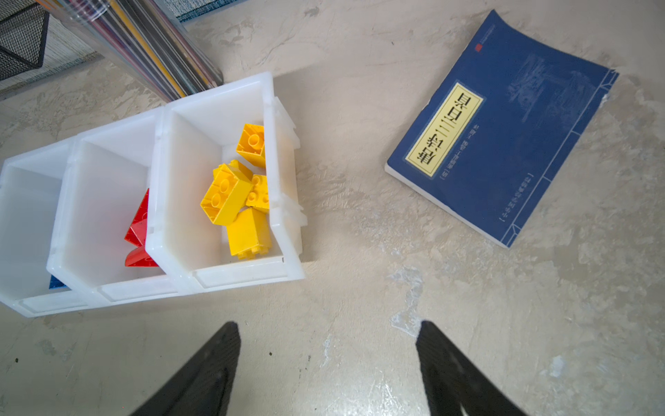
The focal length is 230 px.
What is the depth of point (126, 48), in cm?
24.3
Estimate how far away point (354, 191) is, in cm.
25.7
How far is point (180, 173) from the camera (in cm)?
23.7
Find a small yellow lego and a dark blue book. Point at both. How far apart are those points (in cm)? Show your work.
Small yellow lego: at (248, 231), depth ≈ 23.8 cm
Dark blue book: at (483, 149), depth ≈ 22.3 cm
Offset across the image ≈ 24.2 cm
Depth offset = 23.8 - 22.3 = 1.5 cm
Distance = √(offset across the image² + depth offset²) = √(24.2² + 1.5²) = 24.2 cm
